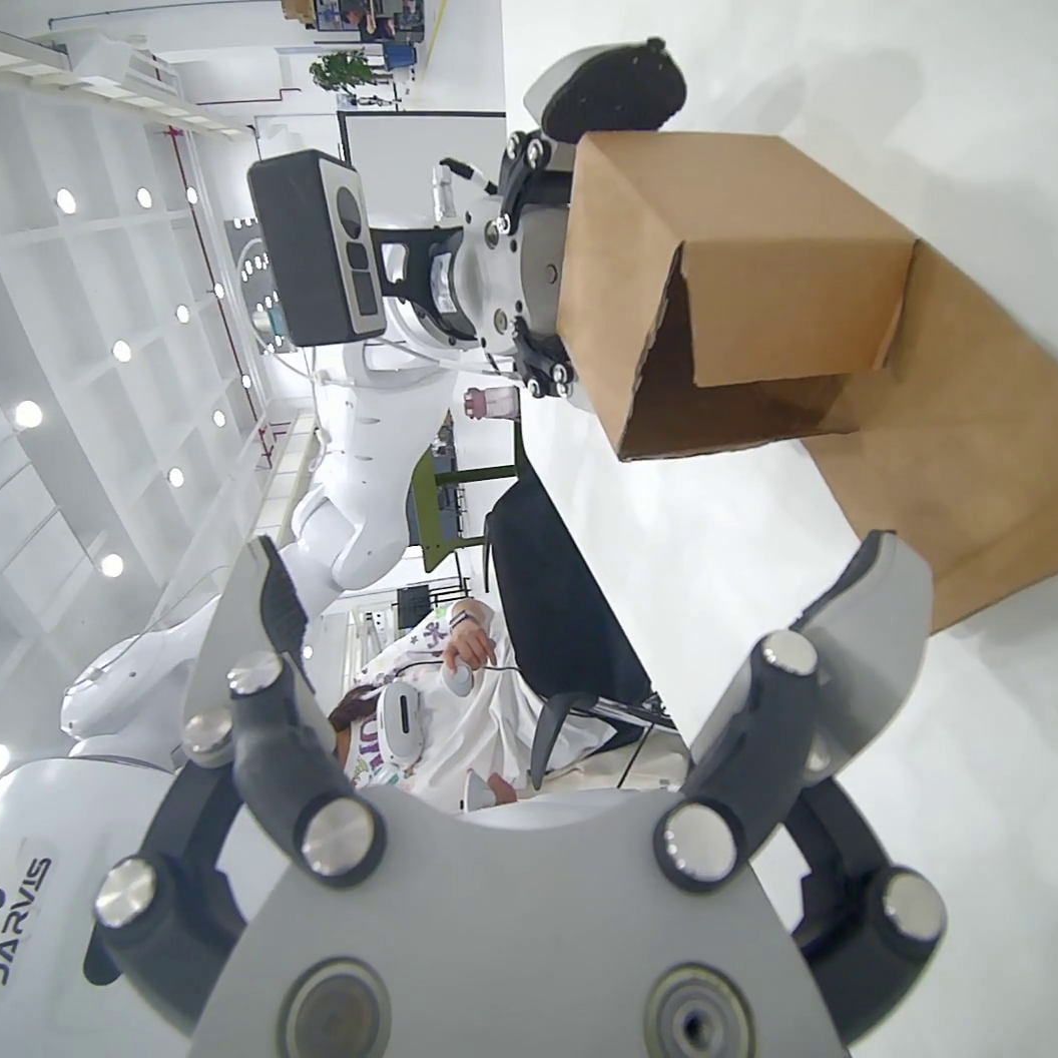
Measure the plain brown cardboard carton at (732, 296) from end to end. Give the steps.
Actual size ≈ 11.3 cm
Opposite edges: (560, 296), (901, 296)
Size in pixels = 901 - 560 = 341 px
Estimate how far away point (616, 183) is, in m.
0.14
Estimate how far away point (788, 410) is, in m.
0.17
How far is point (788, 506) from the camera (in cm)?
20.6
